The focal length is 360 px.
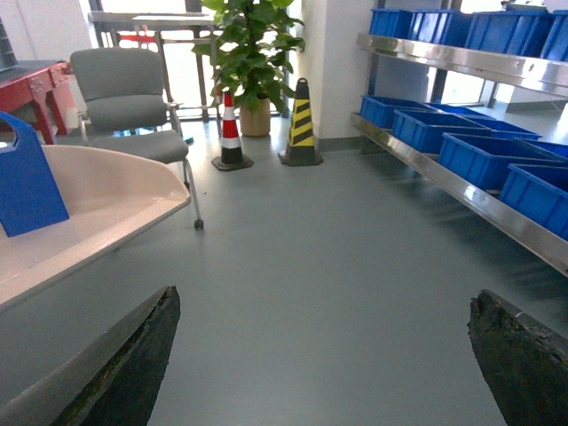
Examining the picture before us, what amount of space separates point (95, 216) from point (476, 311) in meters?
0.306

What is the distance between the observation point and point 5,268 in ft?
0.810

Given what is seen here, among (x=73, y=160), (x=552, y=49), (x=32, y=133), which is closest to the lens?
(x=32, y=133)

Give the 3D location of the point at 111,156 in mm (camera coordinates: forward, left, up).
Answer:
(332, 168, 61)

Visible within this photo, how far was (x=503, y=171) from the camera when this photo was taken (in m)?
1.623

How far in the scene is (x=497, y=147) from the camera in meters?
1.977

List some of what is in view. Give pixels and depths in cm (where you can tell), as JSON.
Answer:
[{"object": "potted plant", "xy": [253, 53]}, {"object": "grey chair", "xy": [124, 106]}, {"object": "steel shelf", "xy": [461, 186], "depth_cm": 175.1}]

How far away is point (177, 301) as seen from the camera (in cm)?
9.9

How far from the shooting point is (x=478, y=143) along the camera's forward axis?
1946 mm

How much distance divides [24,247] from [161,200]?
0.349 ft

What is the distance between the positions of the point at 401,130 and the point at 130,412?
2415mm

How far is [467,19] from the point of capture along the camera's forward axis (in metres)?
1.768

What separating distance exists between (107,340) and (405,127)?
93.82 inches

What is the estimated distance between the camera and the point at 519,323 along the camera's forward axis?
0.081 metres

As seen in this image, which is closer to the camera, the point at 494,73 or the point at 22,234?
the point at 22,234

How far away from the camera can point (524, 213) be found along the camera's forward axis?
1433 mm

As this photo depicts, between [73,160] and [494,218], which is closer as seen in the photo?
[73,160]

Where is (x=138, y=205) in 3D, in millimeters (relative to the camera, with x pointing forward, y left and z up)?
(318, 136, 14)
